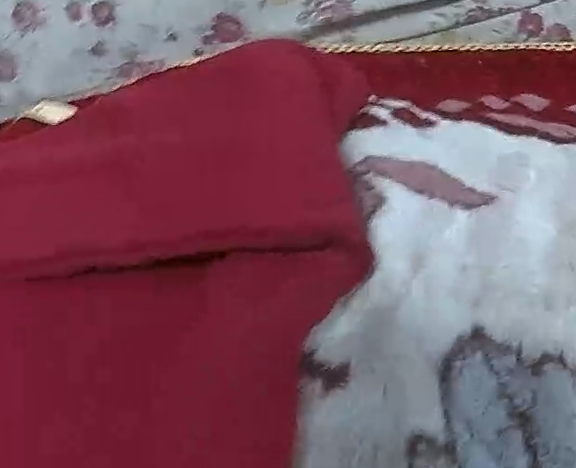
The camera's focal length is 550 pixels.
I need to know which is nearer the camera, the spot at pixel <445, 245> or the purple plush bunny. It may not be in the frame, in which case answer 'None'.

None

What distance separates the spot at pixel <308, 445> from the camera?

5.4 inches.

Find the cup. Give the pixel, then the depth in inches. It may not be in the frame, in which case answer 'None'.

None

Quick one: depth of the spot at pixel <309, 465>?

5.2 inches.

Locate a dark red garment with one point. It may not be in the frame, in which case answer 'None'.

<17, 393>

Tell me how far it is between the spot at pixel <15, 376> and the small tan label at <44, 112>. It may not be in the frame, in which case answer 'None'.

9.2 inches.

